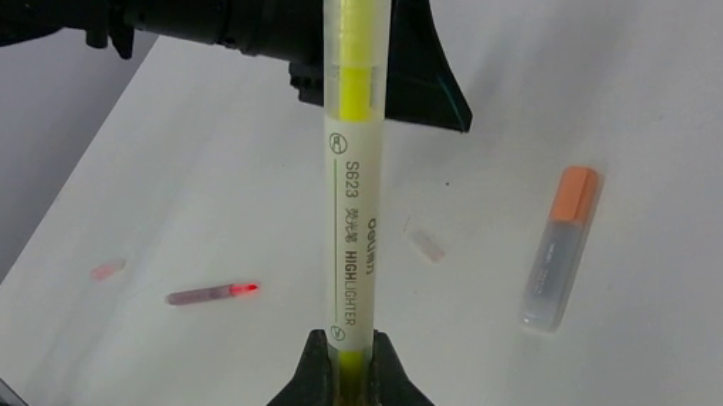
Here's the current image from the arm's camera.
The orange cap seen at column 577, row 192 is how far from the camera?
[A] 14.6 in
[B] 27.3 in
A

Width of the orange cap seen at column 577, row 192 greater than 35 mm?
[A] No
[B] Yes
A

